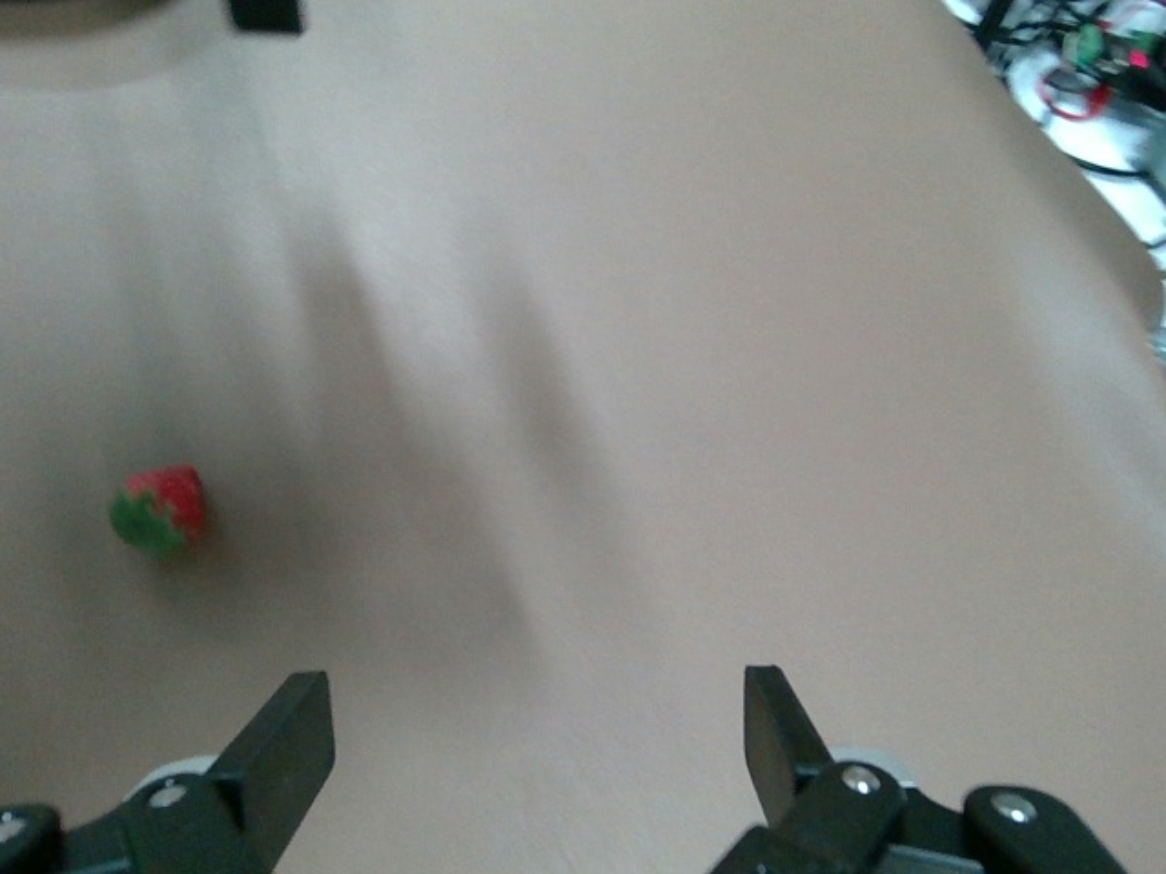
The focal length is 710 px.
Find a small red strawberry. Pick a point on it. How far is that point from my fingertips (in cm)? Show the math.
Where the fingertips would meet: at (541, 696), depth: about 16.4 cm
Small red strawberry: at (155, 510), depth: about 26.5 cm
Forward = object depth - fingertip depth = 26.5 - 16.4 = 10.1 cm
Right of the fingertips: about -15.3 cm
Down from the fingertips: about -3.3 cm
Total distance = sqrt(forward^2 + right^2 + down^2) = sqrt(10.1^2 + (-15.3)^2 + (-3.3)^2) = 18.6 cm
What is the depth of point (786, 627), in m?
0.31
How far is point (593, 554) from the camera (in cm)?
30.5
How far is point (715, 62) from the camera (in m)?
0.43
